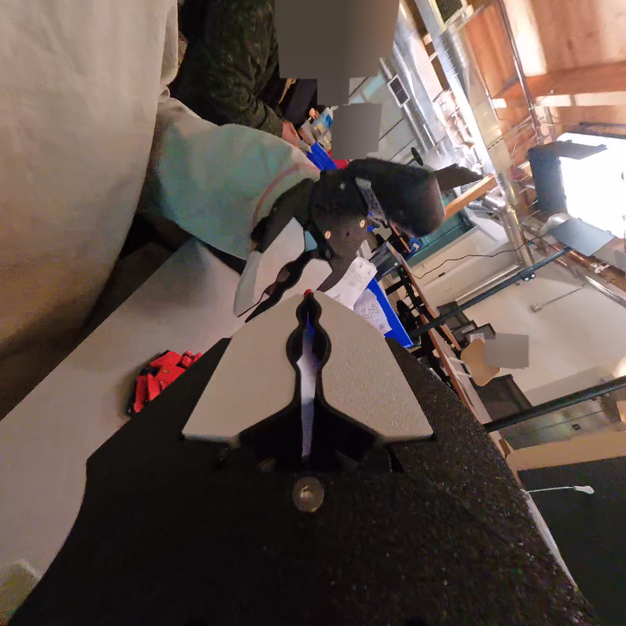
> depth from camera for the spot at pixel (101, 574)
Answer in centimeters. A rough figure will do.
approx. 4 centimeters
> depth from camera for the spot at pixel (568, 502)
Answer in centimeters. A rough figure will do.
approx. 41 centimeters
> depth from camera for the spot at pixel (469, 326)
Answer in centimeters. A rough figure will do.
approx. 319 centimeters
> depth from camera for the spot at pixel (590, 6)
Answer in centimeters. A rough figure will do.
approx. 245 centimeters
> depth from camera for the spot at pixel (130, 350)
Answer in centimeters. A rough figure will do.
approx. 22 centimeters
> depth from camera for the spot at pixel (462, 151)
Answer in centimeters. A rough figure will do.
approx. 480 centimeters
